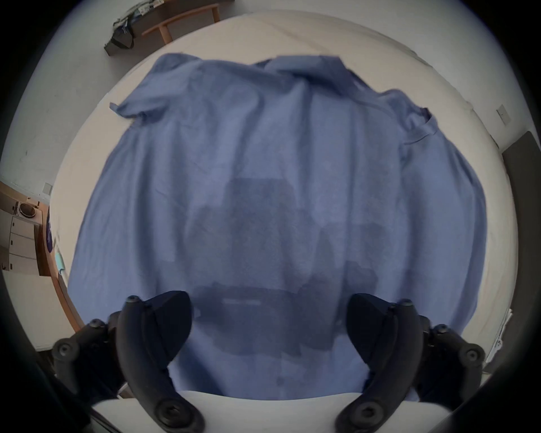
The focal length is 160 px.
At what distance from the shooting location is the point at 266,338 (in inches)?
3.76

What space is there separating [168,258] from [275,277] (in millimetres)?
79

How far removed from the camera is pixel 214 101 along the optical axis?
4.82 inches

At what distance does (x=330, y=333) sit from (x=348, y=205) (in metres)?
0.097

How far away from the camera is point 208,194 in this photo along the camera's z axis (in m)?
0.108

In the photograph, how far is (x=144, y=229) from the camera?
0.102 m

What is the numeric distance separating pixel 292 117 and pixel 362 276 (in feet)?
0.444

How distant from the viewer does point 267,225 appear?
105 mm

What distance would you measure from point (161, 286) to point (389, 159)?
0.223m

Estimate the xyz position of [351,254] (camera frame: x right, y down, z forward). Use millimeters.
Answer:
(57, 26, 103)

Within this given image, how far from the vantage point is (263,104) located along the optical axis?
12.1 centimetres

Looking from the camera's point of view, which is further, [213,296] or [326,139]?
[326,139]

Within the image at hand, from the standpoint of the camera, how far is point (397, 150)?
0.119 meters

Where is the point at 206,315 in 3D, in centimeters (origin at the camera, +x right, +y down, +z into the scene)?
(-4.6, 7.1, 9.6)

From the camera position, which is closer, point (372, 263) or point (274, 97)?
point (372, 263)

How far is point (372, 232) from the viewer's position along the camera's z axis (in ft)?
0.345

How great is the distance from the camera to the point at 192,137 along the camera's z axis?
11.3 cm

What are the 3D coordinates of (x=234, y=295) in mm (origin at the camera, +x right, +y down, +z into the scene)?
(-24, 52, 98)

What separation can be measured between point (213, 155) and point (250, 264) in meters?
0.084

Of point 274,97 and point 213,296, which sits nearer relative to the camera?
point 213,296

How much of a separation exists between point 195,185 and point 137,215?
5.8 centimetres
